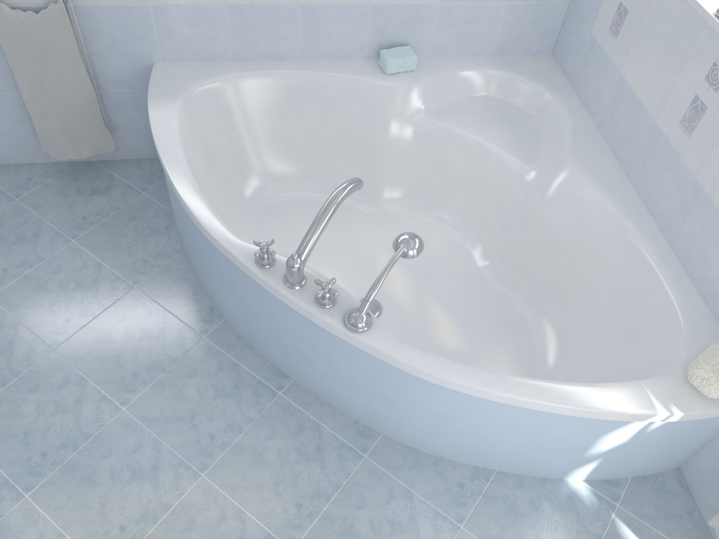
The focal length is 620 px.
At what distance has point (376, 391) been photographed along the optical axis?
1.73 m

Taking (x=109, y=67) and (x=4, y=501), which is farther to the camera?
(x=109, y=67)

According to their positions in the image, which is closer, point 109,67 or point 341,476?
point 341,476

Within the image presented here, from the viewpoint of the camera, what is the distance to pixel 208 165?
2.26 meters

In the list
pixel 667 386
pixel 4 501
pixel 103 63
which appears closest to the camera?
pixel 667 386

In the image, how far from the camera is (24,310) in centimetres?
208

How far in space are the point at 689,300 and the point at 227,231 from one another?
1311 mm

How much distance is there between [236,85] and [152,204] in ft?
1.88

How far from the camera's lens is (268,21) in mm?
2215

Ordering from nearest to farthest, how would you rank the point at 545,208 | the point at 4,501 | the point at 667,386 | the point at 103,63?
1. the point at 667,386
2. the point at 4,501
3. the point at 545,208
4. the point at 103,63

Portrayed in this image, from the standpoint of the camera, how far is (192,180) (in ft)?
6.22

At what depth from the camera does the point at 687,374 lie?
1.55 m

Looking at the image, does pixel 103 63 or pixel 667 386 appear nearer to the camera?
pixel 667 386

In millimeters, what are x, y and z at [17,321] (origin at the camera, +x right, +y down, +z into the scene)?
(-1128, 172, 2052)

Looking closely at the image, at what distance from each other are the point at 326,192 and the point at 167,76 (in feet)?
2.37

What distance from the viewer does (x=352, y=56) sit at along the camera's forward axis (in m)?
2.37

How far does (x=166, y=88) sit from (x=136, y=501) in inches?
53.3

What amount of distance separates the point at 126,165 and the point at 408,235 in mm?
1479

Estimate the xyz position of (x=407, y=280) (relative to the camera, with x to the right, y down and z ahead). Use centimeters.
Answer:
(17, 4, 226)

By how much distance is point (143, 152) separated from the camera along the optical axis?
257 centimetres

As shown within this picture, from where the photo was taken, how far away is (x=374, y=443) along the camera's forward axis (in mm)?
1872

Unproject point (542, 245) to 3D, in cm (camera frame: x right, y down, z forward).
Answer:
(63, -8, 214)

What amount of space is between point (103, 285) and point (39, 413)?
19.4 inches
